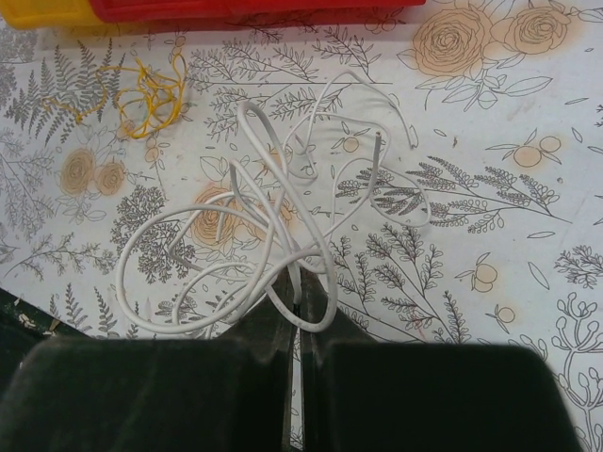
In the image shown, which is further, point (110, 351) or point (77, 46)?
point (77, 46)

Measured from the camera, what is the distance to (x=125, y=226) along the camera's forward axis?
0.886ft

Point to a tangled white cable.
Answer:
[273, 217]

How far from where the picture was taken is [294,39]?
9.49 inches

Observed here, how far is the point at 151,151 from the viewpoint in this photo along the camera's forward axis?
0.273 metres

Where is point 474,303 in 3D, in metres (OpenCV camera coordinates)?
(0.082, 0.035, 0.175)

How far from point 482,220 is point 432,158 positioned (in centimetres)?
4.1

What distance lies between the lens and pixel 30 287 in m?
0.299

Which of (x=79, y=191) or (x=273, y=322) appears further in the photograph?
(x=79, y=191)

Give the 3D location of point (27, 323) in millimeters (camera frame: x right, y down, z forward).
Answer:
(-236, 80, 314)

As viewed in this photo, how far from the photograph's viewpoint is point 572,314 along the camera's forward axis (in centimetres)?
15.9

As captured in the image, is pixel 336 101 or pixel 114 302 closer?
pixel 336 101

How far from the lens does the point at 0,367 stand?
0.303 metres

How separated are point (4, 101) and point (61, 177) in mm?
138

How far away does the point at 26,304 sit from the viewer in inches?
12.64

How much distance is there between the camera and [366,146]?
20.9cm

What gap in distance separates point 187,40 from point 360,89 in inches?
5.94

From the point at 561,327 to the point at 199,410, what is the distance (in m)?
0.180
